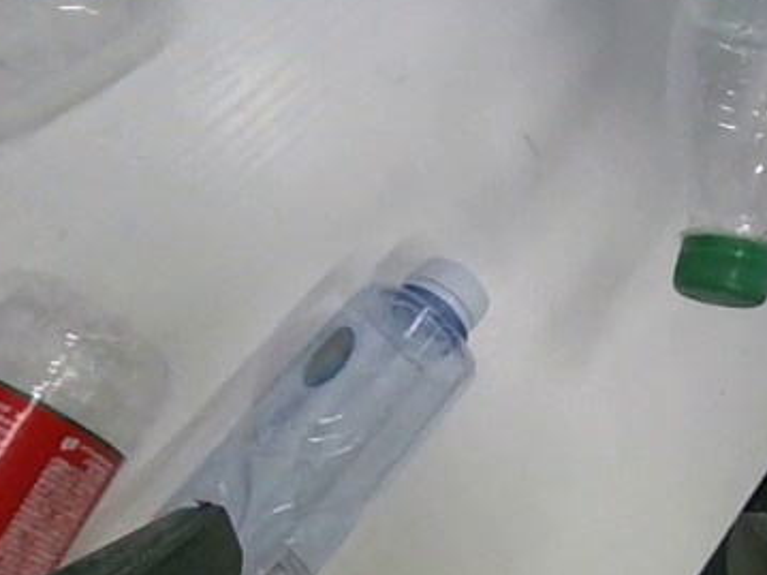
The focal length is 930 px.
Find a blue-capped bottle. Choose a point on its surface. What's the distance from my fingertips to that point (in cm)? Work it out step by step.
Where the fingertips would meet: at (478, 526), depth ≈ 14.9 cm
Blue-capped bottle: at (340, 417), depth ≈ 36.8 cm
Ahead = object depth − fingertip depth = 36.8 − 14.9 = 21.9 cm
Right of the fingertips ≈ -6.2 cm
Down from the fingertips ≈ -1.9 cm
Straight-line distance = √(ahead² + right² + down²) = √(21.9² + (-6.2)² + (-1.9)²) = 22.8 cm
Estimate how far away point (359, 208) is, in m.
0.384
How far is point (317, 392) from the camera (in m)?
0.362
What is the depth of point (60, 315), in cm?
32.2
